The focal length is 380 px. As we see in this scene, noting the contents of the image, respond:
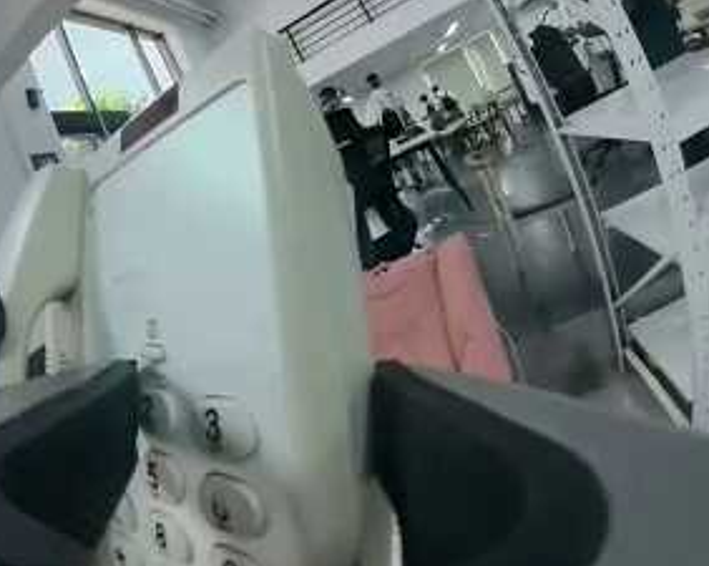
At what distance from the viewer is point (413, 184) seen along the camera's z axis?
4.667 metres

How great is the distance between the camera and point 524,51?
3.660 feet

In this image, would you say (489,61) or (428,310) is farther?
(489,61)

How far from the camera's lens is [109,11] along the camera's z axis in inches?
145.97

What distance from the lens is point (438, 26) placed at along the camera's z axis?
18.595 ft

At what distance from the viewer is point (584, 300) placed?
1.583 m

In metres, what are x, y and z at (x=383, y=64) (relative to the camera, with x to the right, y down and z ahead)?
(0.671, -3.762, 6.031)

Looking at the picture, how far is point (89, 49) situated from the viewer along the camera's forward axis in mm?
3476

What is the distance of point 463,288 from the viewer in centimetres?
119.7

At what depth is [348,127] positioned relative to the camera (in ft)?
5.716

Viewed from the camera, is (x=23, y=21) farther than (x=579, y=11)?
Yes

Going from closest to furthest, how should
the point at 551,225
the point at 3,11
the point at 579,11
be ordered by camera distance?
1. the point at 579,11
2. the point at 3,11
3. the point at 551,225

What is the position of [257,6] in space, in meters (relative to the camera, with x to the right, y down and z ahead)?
(-1.522, -4.879, 5.391)

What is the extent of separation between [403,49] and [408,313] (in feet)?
20.154

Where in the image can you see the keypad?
[209,532]

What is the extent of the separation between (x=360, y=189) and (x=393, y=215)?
8.41 inches

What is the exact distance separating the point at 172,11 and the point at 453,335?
669.9 cm

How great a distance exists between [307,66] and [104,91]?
3675 millimetres
